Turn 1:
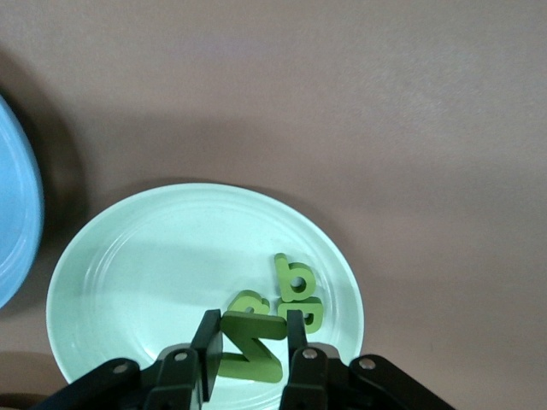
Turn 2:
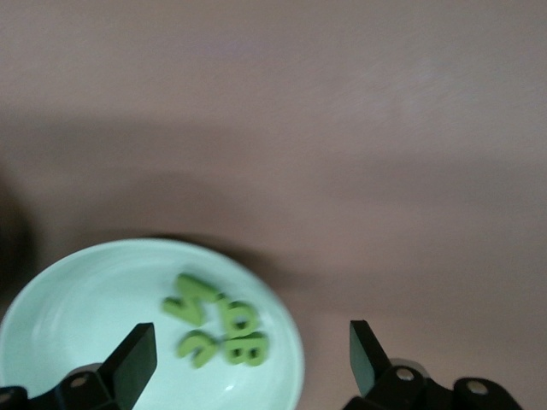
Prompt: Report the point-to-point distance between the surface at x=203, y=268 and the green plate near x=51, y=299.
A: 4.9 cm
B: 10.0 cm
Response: B

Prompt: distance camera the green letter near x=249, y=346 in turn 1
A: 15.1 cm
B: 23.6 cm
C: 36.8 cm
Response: A

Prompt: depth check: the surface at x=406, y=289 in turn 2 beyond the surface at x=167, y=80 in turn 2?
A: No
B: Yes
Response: B

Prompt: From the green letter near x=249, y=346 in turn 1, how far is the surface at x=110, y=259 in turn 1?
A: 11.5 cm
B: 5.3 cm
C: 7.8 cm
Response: A

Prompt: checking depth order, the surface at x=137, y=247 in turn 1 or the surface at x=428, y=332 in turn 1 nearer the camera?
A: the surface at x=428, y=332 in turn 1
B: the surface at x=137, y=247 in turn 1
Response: B

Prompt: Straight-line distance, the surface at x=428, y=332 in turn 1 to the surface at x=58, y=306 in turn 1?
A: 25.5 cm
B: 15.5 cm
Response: A

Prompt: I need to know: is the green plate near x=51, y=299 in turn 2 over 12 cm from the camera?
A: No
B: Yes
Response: B

